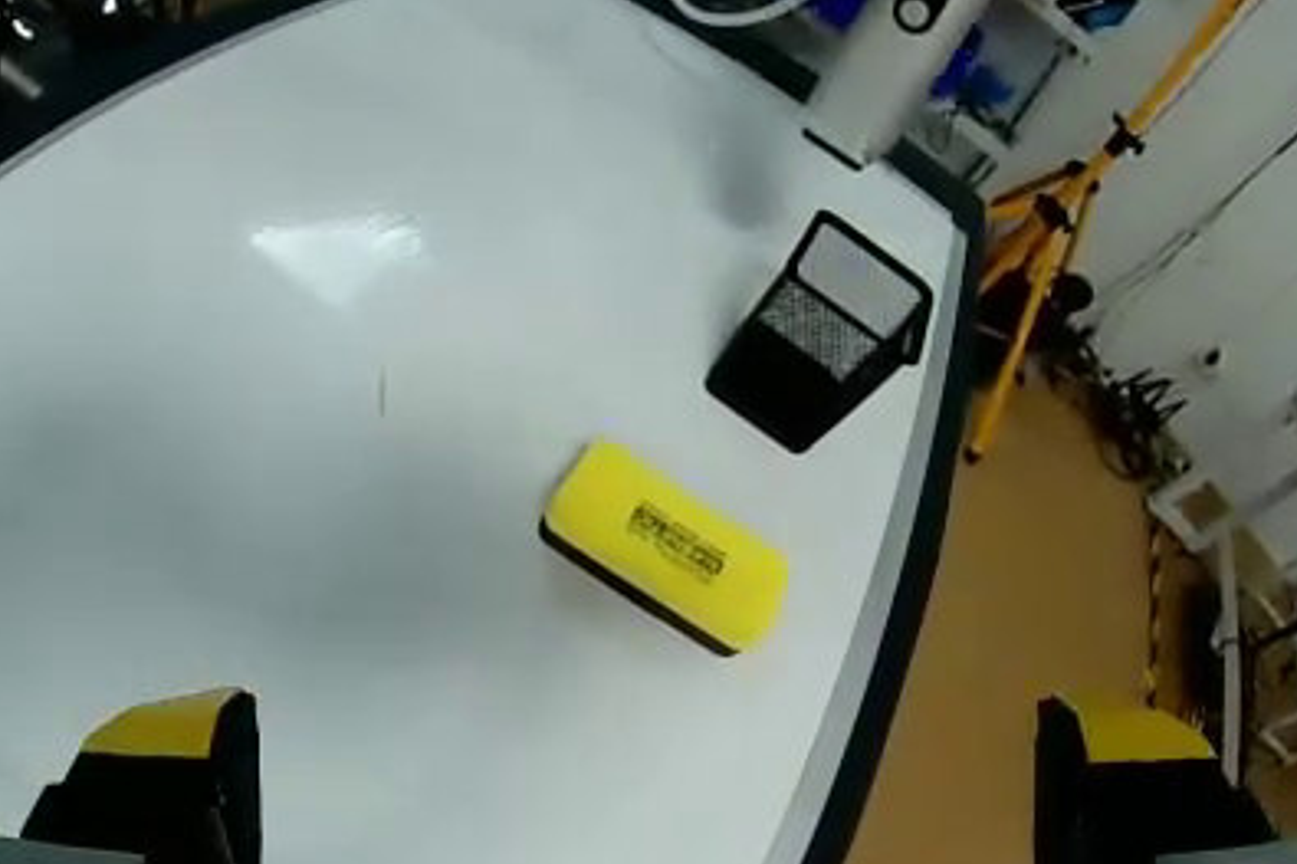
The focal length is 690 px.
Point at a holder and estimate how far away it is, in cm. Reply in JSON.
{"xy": [825, 330], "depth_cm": 32.6}
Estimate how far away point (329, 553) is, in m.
0.259
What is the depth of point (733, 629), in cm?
28.2
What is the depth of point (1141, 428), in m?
2.239
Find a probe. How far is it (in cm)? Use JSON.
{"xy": [911, 14], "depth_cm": 26.2}
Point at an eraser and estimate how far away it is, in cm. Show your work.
Pixel: (664, 543)
Endpoints: (559, 476), (775, 619)
Apparent size = sqrt((775 - 559)**2 + (619 - 476)**2) = 259 px
Real size ~ 11.4 cm
Distance = focal length * real size / apparent size = 690 * 11.4 / 259 = 30.4 cm
